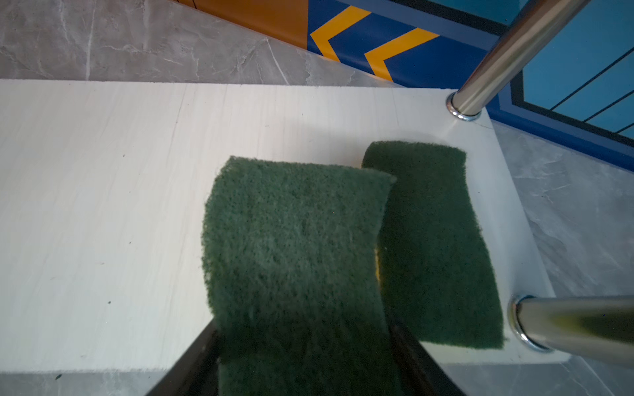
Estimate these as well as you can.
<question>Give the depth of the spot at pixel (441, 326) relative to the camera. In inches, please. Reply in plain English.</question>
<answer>The camera is separated from the spot at pixel (441, 326) by 4.5 in.</answer>
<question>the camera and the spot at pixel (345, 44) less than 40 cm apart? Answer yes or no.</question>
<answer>Yes.</answer>
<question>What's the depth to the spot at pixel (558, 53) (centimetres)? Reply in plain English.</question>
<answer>The range from the camera to the spot at pixel (558, 53) is 22.9 cm.</answer>
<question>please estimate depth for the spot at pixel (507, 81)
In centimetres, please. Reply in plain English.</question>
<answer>The camera is separated from the spot at pixel (507, 81) by 16.5 cm.</answer>
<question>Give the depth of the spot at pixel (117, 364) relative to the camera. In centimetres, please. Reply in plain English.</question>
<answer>The z-distance from the camera to the spot at pixel (117, 364) is 12.5 cm.</answer>
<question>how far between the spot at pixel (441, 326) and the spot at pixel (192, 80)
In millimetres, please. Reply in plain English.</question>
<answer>The spot at pixel (441, 326) and the spot at pixel (192, 80) sit about 346 mm from each other.</answer>
